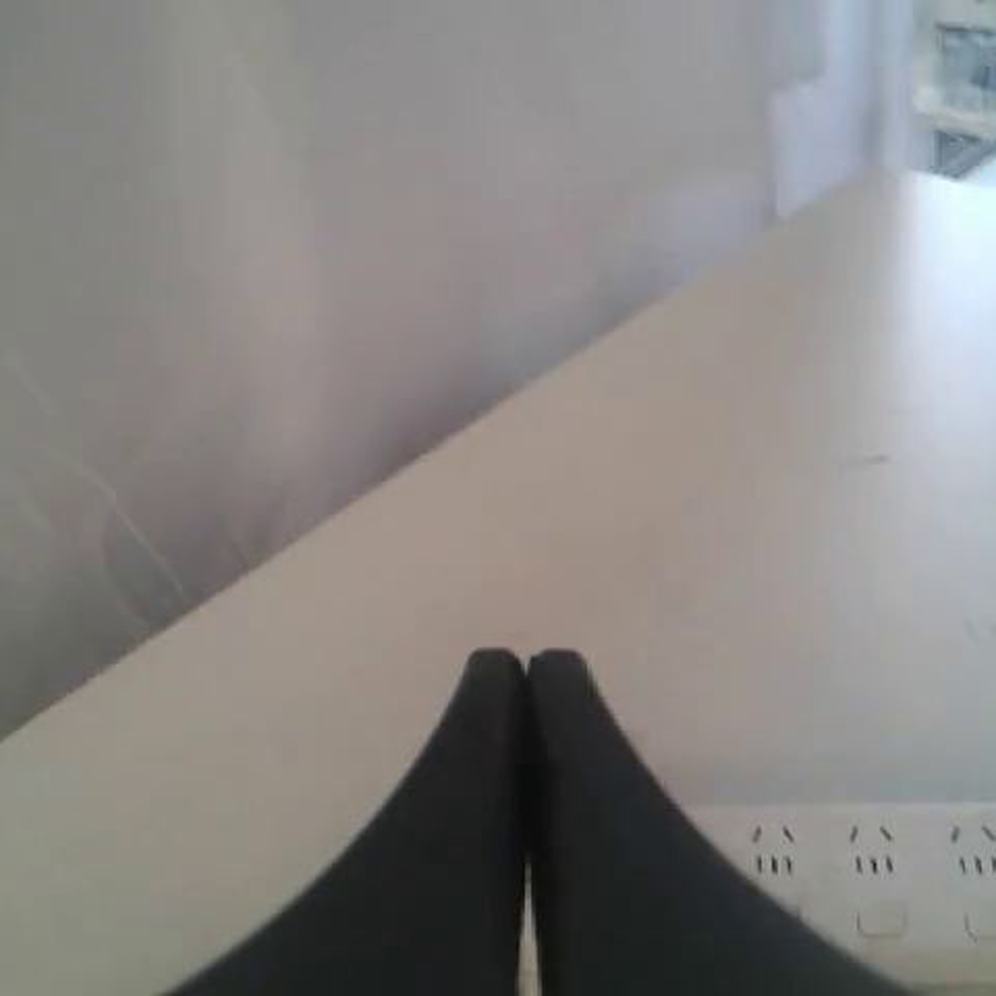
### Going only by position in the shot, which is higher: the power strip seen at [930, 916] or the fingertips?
The fingertips

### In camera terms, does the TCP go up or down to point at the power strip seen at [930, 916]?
Down

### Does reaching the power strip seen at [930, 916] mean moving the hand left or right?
Right

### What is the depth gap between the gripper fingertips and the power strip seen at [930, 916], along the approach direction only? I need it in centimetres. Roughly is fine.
22 cm

